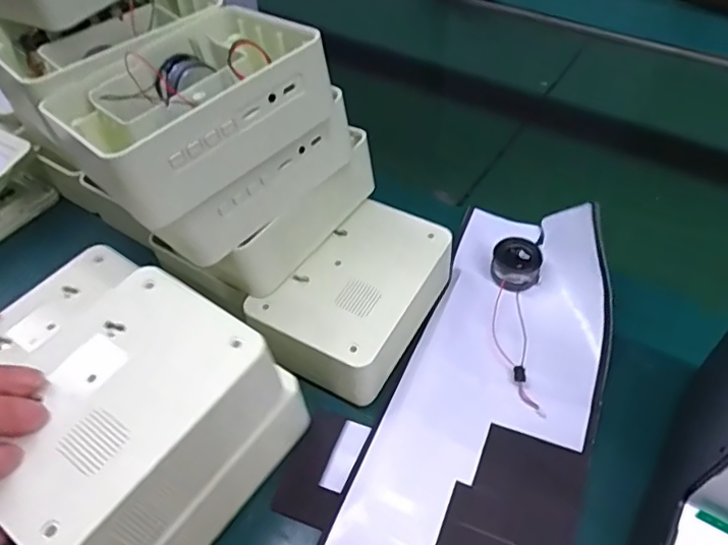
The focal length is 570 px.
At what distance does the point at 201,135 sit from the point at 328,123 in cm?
10.1

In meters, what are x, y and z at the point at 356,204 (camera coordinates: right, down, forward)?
(-0.005, -0.052, 0.439)

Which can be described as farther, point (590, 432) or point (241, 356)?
point (590, 432)

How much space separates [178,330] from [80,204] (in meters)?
0.28

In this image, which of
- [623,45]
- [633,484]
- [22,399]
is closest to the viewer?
[22,399]

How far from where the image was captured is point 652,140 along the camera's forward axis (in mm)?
611

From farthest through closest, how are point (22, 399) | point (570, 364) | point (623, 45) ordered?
point (623, 45)
point (570, 364)
point (22, 399)

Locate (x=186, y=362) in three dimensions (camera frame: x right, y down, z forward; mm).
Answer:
(-93, 47, 301)

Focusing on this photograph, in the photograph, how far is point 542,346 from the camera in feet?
1.38

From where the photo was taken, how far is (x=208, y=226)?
0.34 metres

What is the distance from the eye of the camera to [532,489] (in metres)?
0.36

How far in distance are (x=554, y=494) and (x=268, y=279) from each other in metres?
0.23

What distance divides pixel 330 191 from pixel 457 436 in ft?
0.62

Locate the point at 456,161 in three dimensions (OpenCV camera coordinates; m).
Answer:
(0.095, -0.114, 0.587)

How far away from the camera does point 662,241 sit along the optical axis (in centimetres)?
52.7

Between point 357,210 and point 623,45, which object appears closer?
point 357,210

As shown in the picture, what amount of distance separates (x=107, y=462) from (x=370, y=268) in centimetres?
21.2

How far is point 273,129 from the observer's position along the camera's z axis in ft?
1.08

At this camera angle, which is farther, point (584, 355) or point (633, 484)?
point (584, 355)

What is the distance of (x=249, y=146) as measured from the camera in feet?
1.06

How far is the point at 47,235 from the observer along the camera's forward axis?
53.9 cm

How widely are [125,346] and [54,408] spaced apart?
1.78 inches

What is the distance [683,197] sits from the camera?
54.6cm
